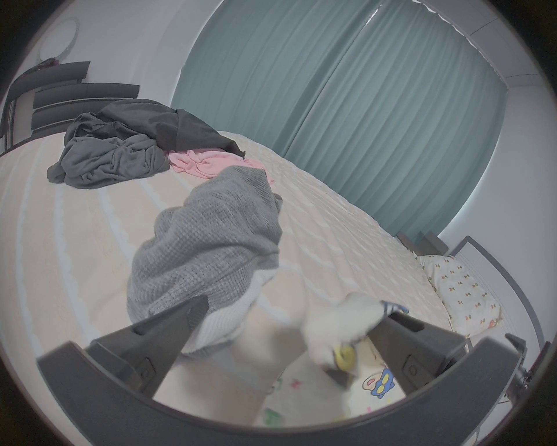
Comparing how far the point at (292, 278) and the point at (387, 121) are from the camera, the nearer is the point at (292, 278).
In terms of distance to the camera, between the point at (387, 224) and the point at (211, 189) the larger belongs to the point at (387, 224).
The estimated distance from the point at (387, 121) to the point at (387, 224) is 90.8 centimeters.
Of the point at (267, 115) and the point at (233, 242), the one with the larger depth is the point at (267, 115).
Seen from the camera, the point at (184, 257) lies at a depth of 9.0 centimeters.
